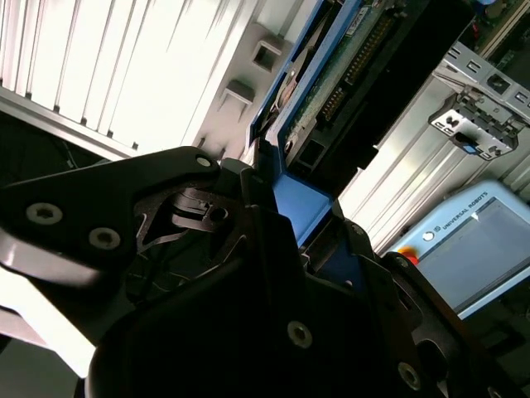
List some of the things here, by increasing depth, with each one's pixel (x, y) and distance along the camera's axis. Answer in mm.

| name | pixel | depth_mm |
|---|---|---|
| green circuit board | [324, 97] | 132 |
| green circuit board | [493, 17] | 375 |

